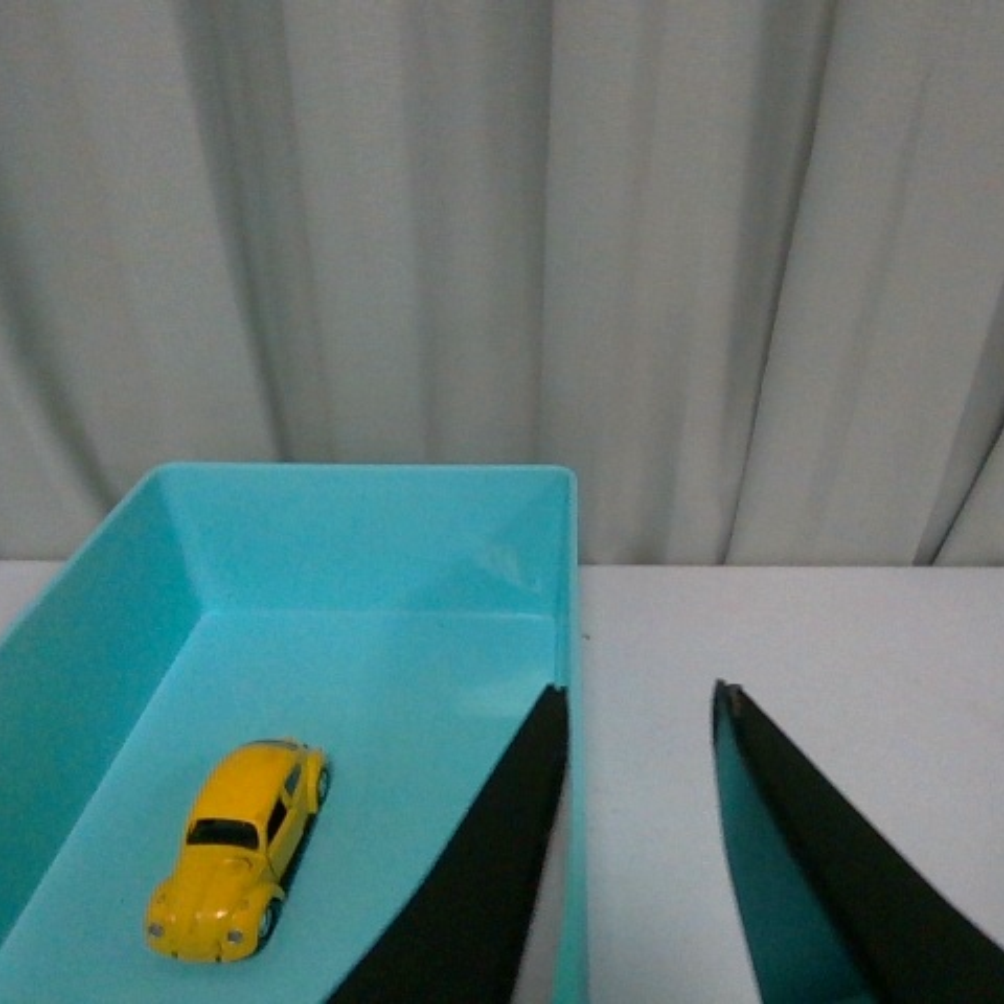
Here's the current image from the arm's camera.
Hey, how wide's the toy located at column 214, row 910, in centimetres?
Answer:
4.5
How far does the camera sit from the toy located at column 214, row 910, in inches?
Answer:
12.2
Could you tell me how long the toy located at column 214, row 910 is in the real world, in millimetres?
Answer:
91
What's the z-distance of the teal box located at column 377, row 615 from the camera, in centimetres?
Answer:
51.2
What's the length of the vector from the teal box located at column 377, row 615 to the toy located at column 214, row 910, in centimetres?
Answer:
22.0
